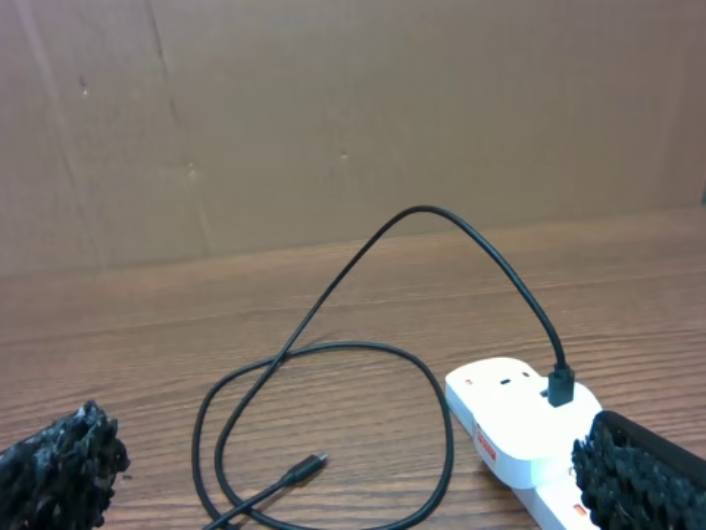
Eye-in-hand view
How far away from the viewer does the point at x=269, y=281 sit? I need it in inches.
The camera is 22.0in from the point at x=269, y=281.
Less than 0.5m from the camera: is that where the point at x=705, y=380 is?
yep
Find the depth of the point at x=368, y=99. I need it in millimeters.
About 574mm.
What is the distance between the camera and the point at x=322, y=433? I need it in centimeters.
Close to 33.9cm.
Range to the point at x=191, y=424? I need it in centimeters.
The point at x=191, y=424 sits about 36.1cm away.
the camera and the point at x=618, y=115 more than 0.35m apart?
yep
